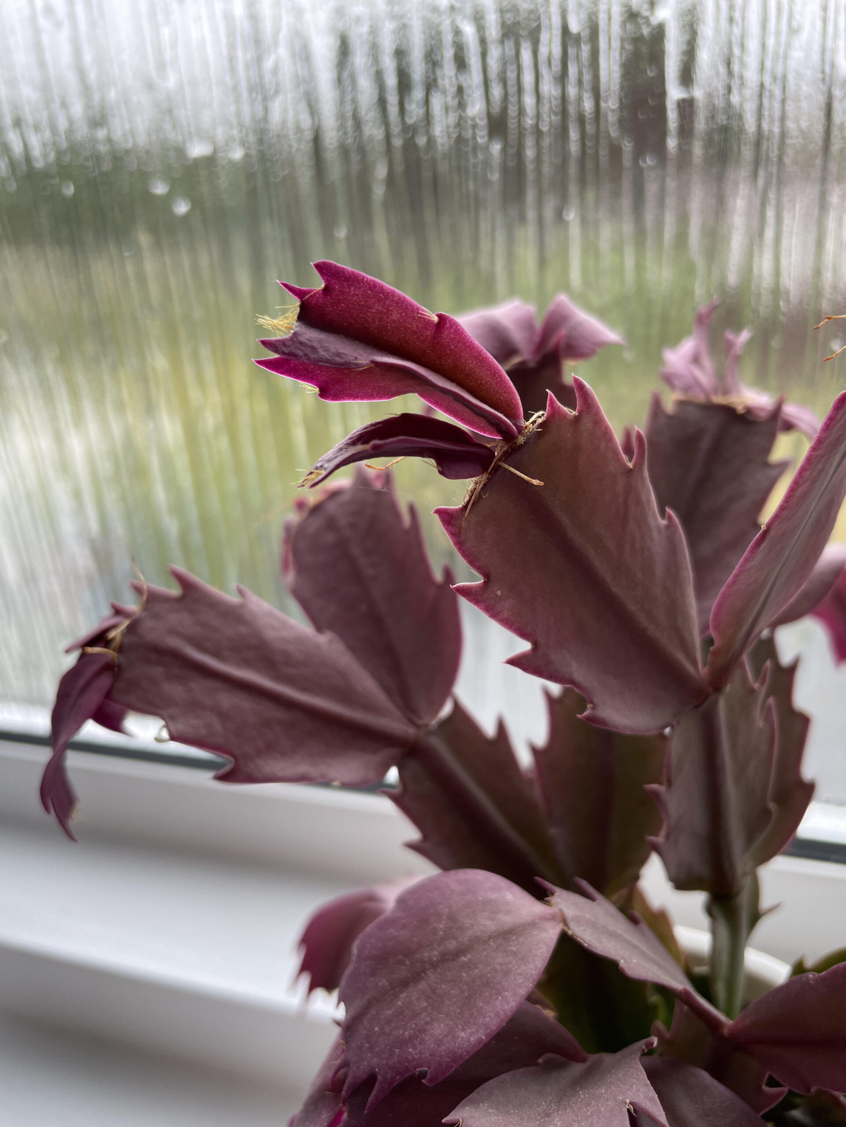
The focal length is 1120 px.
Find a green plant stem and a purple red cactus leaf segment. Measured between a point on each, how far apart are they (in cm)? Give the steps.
Green plant stem: at (731, 944), depth ≈ 17.7 cm
Purple red cactus leaf segment: at (587, 572), depth ≈ 14.4 cm
Offset in the image plane ≈ 6.5 cm
Depth offset = 17.7 - 14.4 = 3.3 cm
Distance = √(offset in the image plane² + depth offset²) = √(6.5² + 3.3²) = 7.3 cm
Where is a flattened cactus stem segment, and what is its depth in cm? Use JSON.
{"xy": [480, 809], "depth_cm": 18.7}
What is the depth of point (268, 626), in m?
0.178
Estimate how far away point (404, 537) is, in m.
0.192
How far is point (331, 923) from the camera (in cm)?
20.9
